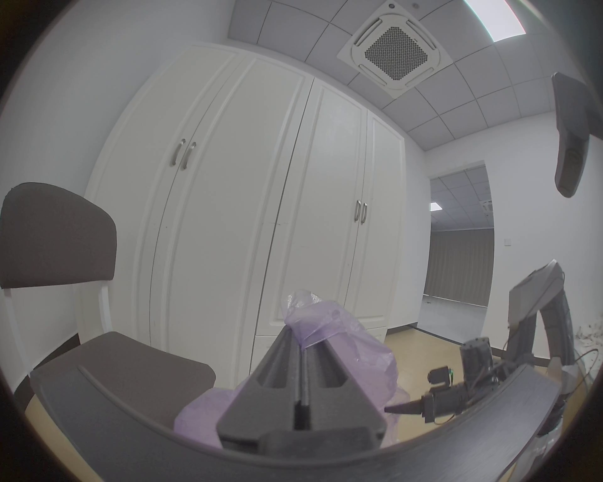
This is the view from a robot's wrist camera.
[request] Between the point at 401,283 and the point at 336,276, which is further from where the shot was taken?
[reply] the point at 401,283
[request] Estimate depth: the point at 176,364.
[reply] It's roughly 289 mm from the lens.
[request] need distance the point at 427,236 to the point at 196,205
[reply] Looks like 2752 mm.
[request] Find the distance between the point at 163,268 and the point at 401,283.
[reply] That's roughly 2200 mm.
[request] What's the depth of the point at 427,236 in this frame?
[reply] 2070 mm, roughly.
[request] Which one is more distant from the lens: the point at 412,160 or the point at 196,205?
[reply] The point at 412,160 lies farther out.
